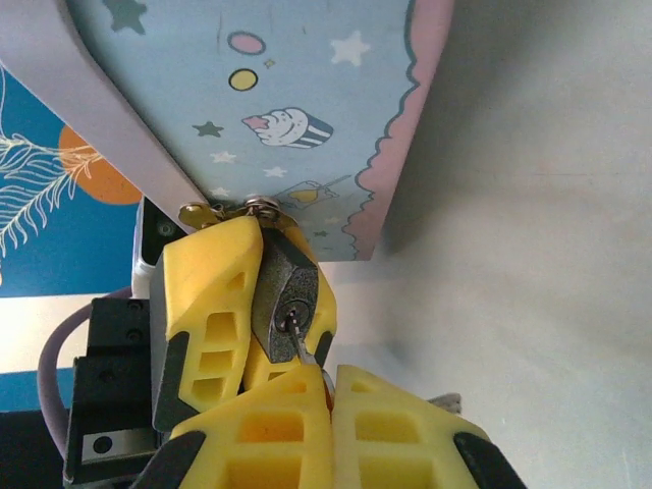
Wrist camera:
Prompt: What distance is the spot at pixel x=316, y=222 from the camera at? Use a full sentence.
Response: The camera depth at the spot at pixel x=316, y=222 is 0.14 m.

Prompt: Tell me the distance from the viewpoint to the spot at pixel x=198, y=436. Use a full sentence.
Response: Along the camera's viewing axis, the spot at pixel x=198, y=436 is 0.06 m out.

Prompt: Please tell me whether the thin silvery metal key located at x=302, y=344 or the cartoon tin located at x=295, y=102 is farther from the camera. Use a full sentence.
Response: Seen from the camera, of the thin silvery metal key located at x=302, y=344 and the cartoon tin located at x=295, y=102 the further one is the thin silvery metal key.

Prompt: Work out how far the spot at pixel x=396, y=220 is from the camera's viewpoint. Use a full sentence.
Response: In camera coordinates, the spot at pixel x=396, y=220 has a depth of 0.20 m.

Prompt: What's the depth to the small dark grey metal padlock located at x=286, y=303? Use a full sentence.
Response: In this image, the depth of the small dark grey metal padlock located at x=286, y=303 is roughly 0.11 m.

Prompt: Tell me the distance from the viewpoint to the spot at pixel x=238, y=404. Use a full sentence.
Response: Along the camera's viewing axis, the spot at pixel x=238, y=404 is 0.07 m out.

